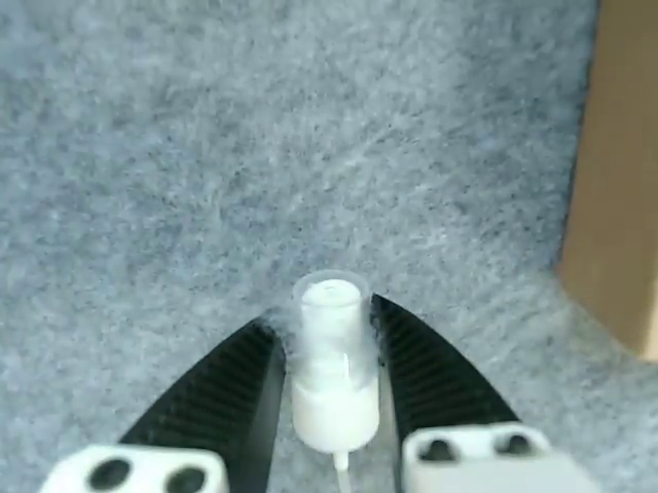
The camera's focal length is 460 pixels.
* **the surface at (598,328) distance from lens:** 14 cm
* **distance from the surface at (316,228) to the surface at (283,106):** 3 cm
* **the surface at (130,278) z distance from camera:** 14 cm
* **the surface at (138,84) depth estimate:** 12 cm
